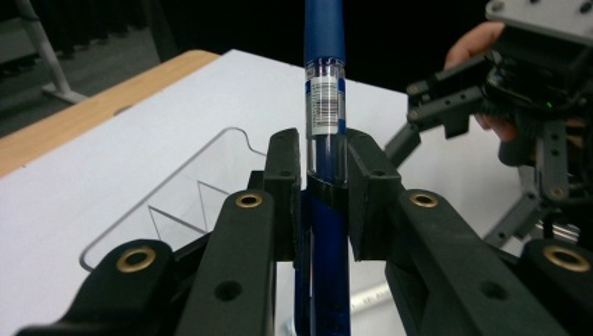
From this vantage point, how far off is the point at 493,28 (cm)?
approx. 21.8cm
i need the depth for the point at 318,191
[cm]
approx. 8.0cm
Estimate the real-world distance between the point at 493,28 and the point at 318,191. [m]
approx. 0.222m
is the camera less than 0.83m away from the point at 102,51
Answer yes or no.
no
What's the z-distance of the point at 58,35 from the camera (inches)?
approx. 70.3in
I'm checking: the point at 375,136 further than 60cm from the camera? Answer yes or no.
no
